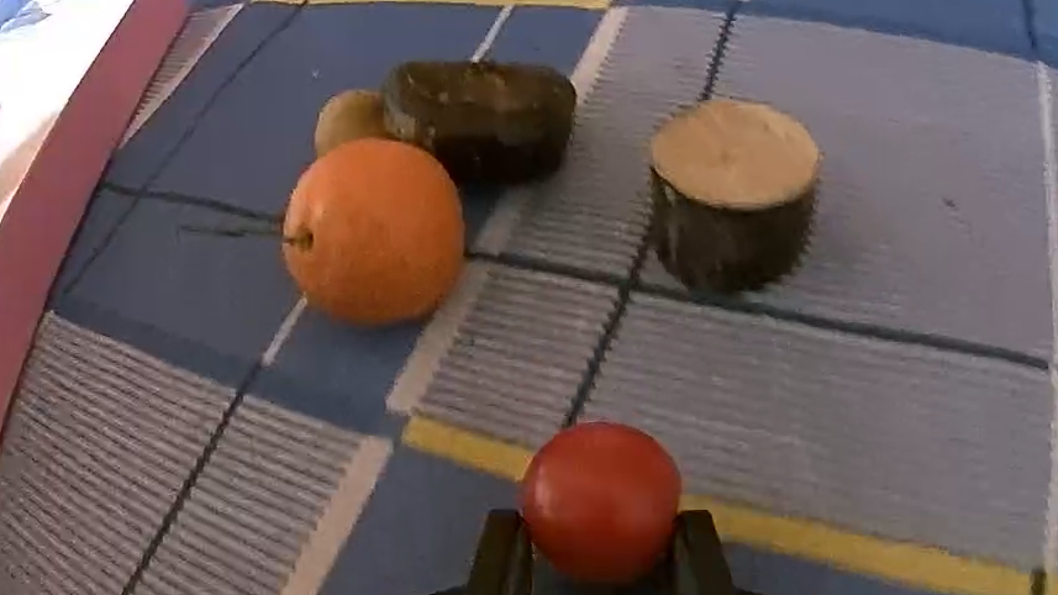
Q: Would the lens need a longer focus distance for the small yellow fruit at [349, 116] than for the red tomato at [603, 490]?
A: yes
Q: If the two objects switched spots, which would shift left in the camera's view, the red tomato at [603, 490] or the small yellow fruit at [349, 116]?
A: the red tomato
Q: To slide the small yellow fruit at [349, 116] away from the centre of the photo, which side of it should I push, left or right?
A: right
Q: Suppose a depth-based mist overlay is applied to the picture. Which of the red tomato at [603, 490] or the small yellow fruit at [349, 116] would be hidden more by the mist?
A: the small yellow fruit
